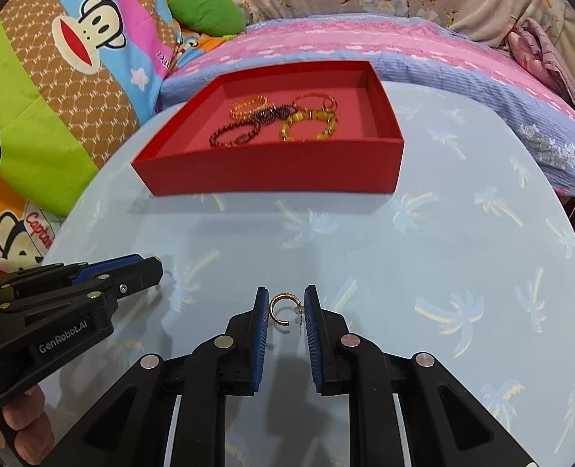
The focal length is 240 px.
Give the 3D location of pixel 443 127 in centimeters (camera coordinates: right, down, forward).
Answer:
(18.8, -12.7, 23.1)

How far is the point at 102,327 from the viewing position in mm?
74

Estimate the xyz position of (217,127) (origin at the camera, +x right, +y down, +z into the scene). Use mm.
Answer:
(-96, -146, 303)

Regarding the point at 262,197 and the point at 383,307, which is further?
the point at 262,197

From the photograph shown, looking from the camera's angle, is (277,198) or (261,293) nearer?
(261,293)

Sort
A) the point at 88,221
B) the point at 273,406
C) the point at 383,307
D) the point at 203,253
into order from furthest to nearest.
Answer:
1. the point at 88,221
2. the point at 203,253
3. the point at 383,307
4. the point at 273,406

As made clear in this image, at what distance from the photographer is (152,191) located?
0.754 ft

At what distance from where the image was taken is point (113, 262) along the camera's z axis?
0.133 metres

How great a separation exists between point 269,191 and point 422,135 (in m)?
0.180

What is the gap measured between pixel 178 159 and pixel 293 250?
0.123 meters

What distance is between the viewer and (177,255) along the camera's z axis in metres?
0.184

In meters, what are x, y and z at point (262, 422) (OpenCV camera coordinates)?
(-0.014, 0.105, 0.106)

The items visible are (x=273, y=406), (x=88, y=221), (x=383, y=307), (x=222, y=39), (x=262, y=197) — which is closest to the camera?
(x=273, y=406)

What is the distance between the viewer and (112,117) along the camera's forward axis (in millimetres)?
336

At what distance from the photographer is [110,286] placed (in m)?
0.100

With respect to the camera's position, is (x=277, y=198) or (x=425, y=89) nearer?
(x=277, y=198)

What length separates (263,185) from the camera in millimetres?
200

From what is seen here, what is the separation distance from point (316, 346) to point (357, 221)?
0.113 metres

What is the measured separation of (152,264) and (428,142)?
0.275m

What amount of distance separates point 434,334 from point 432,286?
0.032m

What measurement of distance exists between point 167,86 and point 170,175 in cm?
41.6

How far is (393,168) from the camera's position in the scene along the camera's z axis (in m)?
0.161

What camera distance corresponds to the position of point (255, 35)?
657 mm
